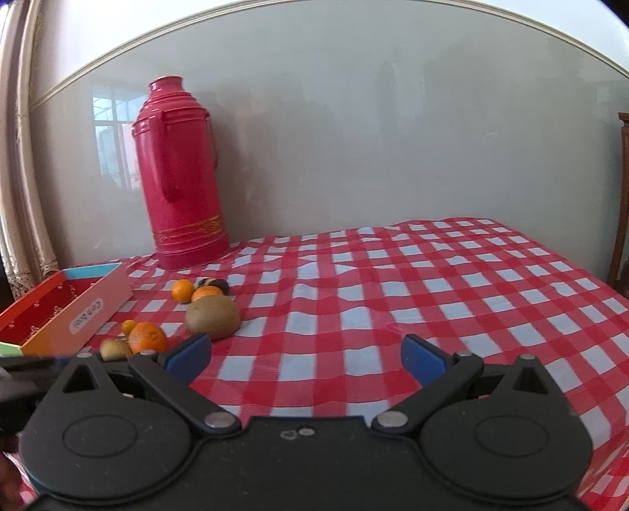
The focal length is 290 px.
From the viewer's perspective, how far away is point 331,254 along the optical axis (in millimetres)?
483

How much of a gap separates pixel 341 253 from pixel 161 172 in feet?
1.099

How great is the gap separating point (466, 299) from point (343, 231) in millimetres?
329

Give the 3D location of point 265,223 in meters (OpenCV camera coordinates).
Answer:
(-0.092, -0.094, 0.630)

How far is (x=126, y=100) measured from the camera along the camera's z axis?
52.8cm

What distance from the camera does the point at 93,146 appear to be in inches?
22.34

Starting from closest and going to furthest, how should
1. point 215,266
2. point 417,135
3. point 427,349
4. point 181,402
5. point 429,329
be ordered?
point 181,402
point 427,349
point 429,329
point 215,266
point 417,135

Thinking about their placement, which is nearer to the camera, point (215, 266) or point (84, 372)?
point (84, 372)

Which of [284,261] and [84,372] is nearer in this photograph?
[84,372]

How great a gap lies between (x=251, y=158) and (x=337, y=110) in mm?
207

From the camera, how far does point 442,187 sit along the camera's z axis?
582 millimetres

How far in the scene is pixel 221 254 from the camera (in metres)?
0.542

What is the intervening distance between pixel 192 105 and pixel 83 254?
0.576m

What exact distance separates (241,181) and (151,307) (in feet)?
1.103

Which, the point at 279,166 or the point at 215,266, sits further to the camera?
the point at 279,166

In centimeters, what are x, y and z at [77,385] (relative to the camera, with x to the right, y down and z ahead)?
(-7.1, 3.7, 6.3)

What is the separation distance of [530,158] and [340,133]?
19.21 inches

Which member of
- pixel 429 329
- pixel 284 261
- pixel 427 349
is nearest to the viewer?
pixel 427 349

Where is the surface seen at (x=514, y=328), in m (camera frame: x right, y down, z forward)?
(0.206, 0.062, 0.232)

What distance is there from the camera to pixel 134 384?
0.075 m

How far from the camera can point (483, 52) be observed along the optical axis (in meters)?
0.450

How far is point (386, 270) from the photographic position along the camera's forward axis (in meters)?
0.397

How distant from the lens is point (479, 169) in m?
0.560
